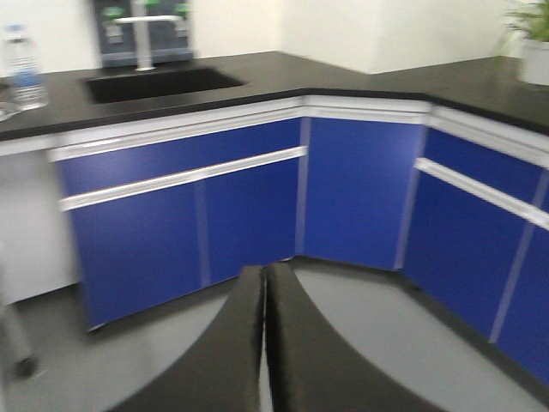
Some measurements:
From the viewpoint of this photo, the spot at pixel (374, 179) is 1.4 meters away.
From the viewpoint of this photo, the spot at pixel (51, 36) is 1.5 meters away.
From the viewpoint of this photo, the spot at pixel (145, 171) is 1.2 meters away.
